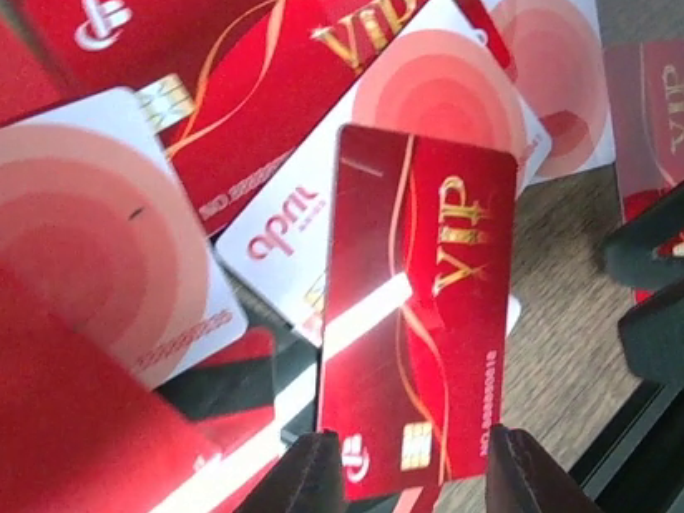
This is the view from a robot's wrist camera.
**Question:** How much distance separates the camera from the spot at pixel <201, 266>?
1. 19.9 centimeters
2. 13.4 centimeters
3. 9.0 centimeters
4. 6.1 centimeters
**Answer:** 2

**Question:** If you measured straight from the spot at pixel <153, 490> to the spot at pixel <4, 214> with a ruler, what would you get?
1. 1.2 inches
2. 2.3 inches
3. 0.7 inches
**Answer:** 2

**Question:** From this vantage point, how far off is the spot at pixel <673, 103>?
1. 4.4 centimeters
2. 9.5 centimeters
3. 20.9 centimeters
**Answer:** 3

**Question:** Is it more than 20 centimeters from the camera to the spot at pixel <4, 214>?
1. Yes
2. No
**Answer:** 2

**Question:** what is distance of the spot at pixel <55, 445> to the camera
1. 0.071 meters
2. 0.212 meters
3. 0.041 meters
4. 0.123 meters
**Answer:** 4

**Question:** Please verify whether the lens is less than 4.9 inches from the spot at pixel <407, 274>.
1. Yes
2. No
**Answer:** 2

